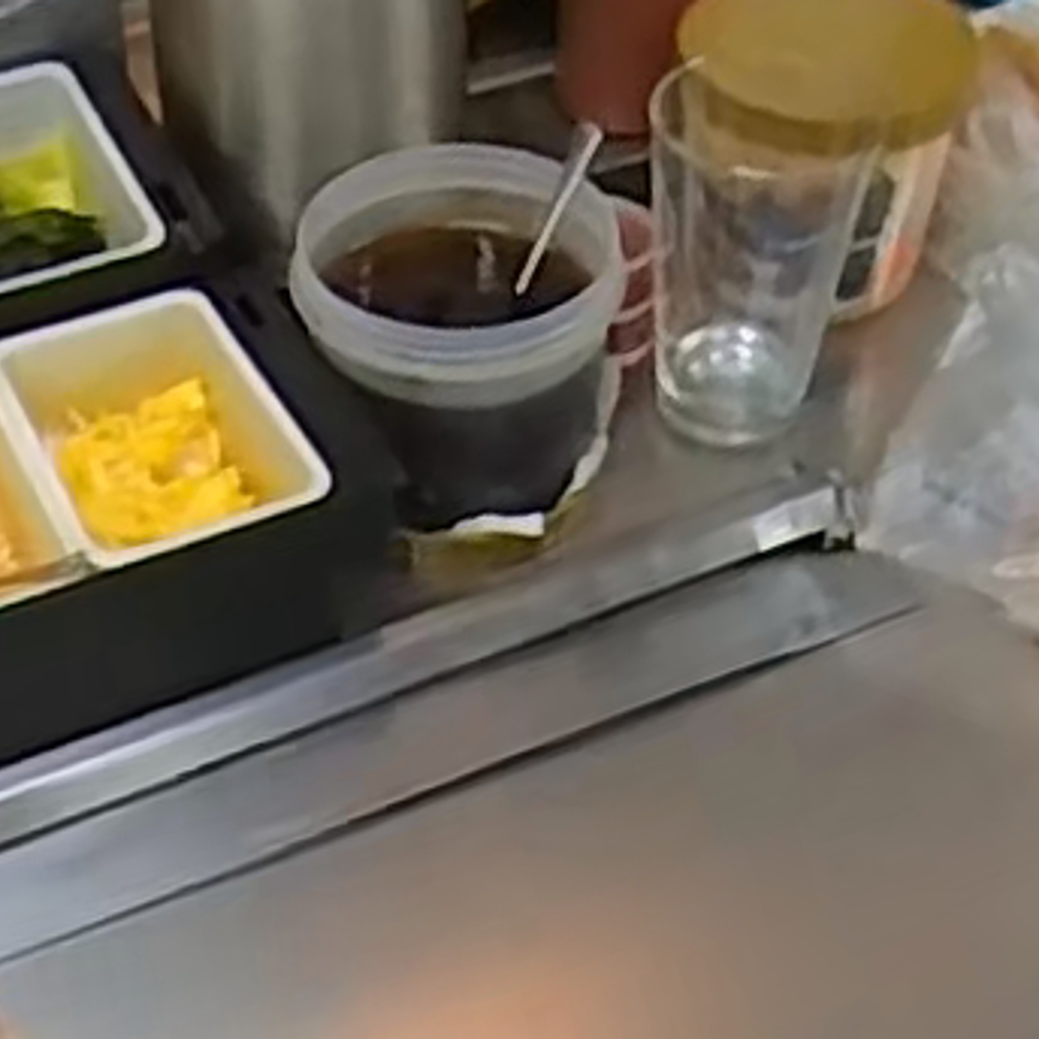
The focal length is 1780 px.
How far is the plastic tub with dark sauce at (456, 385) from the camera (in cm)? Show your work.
Opposite edges: (449, 143), (449, 527)
True span ≈ 15.2 cm
Apparent span = 527 - 143 = 384 px
Depth = focal length × true span / apparent span = 1780 × 15.2 / 384 = 70.5 cm
